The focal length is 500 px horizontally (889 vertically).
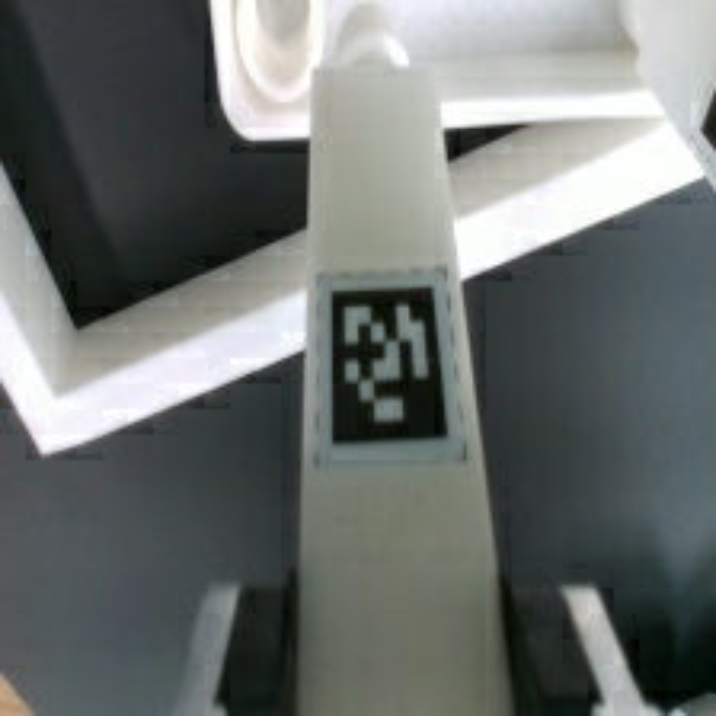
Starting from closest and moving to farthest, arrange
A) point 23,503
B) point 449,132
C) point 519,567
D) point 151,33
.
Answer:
point 151,33, point 449,132, point 23,503, point 519,567

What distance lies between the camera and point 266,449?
31.9 cm

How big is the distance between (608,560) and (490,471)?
123 millimetres

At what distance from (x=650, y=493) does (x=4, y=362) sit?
401 millimetres

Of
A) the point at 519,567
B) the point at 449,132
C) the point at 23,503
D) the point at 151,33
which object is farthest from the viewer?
the point at 519,567

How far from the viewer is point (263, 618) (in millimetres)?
74

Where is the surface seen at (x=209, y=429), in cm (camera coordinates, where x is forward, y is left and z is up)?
(30.9, 9.4, -2.7)

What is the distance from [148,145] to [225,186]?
3.6cm

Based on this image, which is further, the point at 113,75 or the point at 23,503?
the point at 23,503

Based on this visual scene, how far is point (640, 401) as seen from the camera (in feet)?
1.075

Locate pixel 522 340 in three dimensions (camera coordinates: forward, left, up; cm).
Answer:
(30.0, -9.5, 0.4)

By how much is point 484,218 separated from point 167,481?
0.713 ft

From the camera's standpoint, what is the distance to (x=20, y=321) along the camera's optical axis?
0.237 m

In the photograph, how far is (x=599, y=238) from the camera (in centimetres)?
27.7

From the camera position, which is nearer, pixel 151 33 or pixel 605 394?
pixel 151 33

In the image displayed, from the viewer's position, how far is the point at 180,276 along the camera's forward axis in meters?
0.267

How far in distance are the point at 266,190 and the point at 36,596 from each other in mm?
253

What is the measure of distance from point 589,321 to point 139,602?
324 mm

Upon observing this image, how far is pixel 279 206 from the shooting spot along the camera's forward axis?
0.840 feet

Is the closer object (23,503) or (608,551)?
(23,503)

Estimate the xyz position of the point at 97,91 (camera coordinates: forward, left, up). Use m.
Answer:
(0.228, 0.119, 0.066)

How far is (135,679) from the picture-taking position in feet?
1.326

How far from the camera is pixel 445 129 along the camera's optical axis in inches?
9.59
